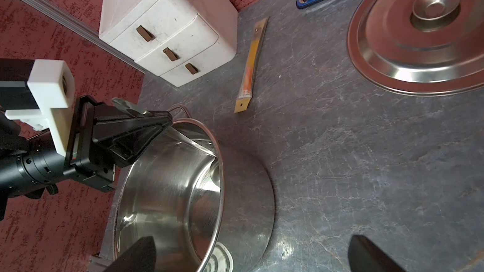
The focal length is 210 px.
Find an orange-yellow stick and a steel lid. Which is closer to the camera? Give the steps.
Orange-yellow stick: at (253, 63), depth: about 53.7 cm
Steel lid: at (471, 54), depth: about 29.6 cm
Depths: 29.6 < 53.7
Answer: steel lid
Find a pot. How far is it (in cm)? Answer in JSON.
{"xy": [180, 189], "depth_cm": 49.4}
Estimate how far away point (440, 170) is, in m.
0.286
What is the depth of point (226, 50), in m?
0.585
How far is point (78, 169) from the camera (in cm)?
21.1
